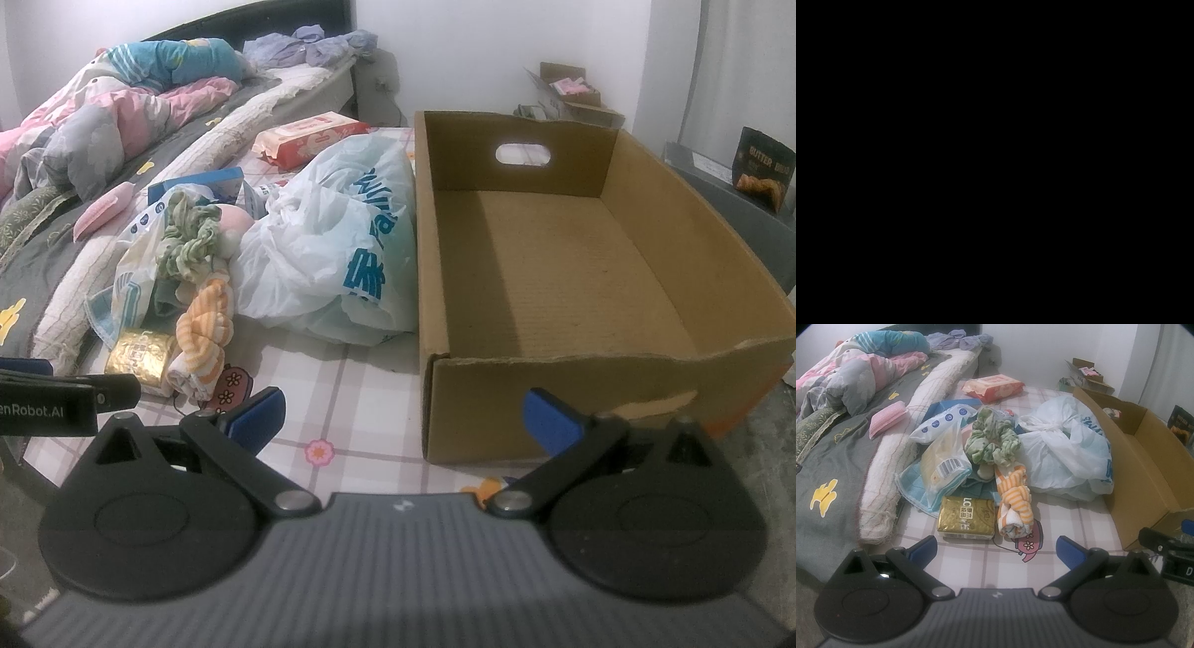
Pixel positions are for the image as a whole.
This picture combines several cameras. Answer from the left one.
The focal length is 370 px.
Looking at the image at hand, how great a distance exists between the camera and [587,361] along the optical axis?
0.156 metres

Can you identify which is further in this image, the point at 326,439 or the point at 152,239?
the point at 152,239

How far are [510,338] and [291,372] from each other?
0.613 feet

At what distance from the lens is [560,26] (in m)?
1.424

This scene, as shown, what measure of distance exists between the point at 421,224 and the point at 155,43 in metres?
1.230

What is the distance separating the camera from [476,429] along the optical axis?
0.637 feet

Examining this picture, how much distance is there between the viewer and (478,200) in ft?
1.559

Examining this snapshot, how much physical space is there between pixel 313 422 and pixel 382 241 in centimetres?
14.0

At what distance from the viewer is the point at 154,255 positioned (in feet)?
0.984

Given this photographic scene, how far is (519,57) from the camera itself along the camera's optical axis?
1601 mm

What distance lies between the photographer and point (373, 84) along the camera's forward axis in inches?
70.43

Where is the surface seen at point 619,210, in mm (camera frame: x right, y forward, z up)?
(289, 434, 130)

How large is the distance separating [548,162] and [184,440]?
0.518m

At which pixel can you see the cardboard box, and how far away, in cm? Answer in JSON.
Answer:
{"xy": [557, 278], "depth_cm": 36.3}

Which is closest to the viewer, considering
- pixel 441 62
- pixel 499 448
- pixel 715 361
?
pixel 715 361

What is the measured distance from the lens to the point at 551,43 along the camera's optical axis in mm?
1510

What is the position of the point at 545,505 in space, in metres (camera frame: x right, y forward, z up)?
(0.024, 0.054, -0.034)
